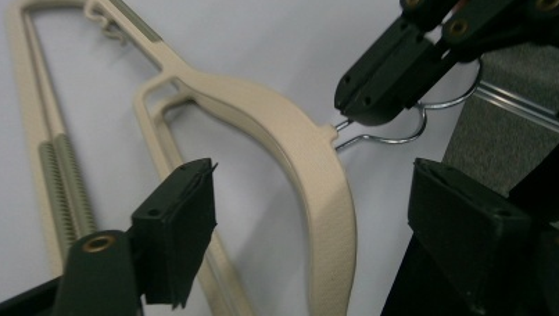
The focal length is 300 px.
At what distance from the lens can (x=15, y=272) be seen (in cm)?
12.9

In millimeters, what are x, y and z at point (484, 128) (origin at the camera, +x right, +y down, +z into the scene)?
(674, -98, 979)

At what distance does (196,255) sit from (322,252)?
52 mm

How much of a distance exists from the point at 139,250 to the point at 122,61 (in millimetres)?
164

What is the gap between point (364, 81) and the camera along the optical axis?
118 millimetres

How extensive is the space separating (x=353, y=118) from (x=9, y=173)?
0.560 ft

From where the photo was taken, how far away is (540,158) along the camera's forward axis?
36.88 inches

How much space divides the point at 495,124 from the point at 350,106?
111.4cm

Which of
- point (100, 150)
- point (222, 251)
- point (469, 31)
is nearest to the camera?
point (469, 31)

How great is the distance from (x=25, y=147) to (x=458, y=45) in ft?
0.675

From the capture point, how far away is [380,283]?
135 millimetres

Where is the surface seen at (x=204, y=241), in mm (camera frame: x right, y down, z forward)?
(-23, 25, 90)

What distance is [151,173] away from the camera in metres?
0.155

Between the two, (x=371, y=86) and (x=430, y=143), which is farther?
(x=430, y=143)

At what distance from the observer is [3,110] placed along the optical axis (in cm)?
16.9

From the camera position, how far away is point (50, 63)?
18.8cm

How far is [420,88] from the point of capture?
0.113m

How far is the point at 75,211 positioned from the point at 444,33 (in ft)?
0.561

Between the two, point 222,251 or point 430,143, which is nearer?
point 222,251

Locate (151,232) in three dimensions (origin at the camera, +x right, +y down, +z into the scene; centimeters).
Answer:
(-2.9, 1.7, 6.8)

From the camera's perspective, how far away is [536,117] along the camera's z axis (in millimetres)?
991

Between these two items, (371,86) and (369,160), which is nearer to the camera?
(371,86)

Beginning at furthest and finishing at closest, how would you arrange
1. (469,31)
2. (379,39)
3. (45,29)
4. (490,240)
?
(45,29)
(379,39)
(469,31)
(490,240)
